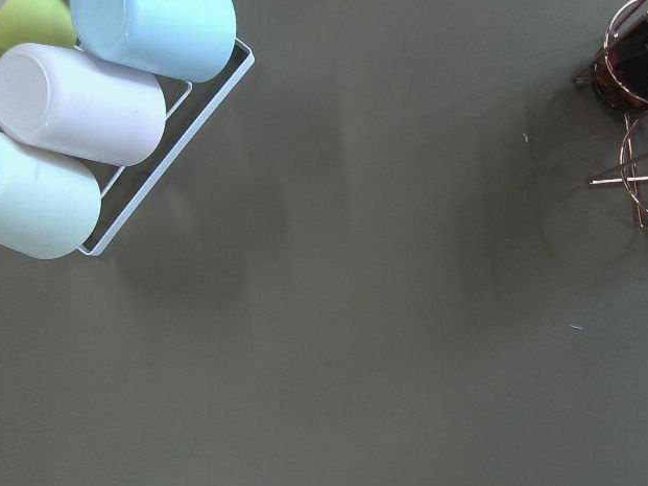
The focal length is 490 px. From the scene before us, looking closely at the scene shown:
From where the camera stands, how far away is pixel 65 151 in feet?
1.008

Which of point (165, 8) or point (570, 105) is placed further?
point (570, 105)

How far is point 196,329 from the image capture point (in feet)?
1.385

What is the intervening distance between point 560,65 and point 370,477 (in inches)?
15.27

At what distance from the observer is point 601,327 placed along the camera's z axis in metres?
0.403

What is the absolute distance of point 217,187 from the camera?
432 mm

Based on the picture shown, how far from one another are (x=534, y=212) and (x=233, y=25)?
283 millimetres

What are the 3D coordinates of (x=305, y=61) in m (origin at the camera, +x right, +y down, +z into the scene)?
(-0.017, -0.163, 0.438)

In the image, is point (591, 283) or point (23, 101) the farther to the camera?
point (591, 283)

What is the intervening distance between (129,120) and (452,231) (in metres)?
0.266

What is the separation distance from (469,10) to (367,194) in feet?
0.617

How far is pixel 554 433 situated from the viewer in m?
0.397

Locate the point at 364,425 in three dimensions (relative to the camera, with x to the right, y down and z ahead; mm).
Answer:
(34, 153, 407)

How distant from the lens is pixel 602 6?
0.427 metres

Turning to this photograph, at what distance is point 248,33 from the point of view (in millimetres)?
443

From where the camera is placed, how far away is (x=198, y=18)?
0.315 meters

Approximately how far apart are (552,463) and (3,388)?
1.559 ft

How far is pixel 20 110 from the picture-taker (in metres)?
0.282

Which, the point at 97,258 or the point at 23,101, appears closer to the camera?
the point at 23,101

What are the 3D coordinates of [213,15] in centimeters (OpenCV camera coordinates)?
(-7.4, -15.1, 32.3)

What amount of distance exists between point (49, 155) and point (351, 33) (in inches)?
10.68
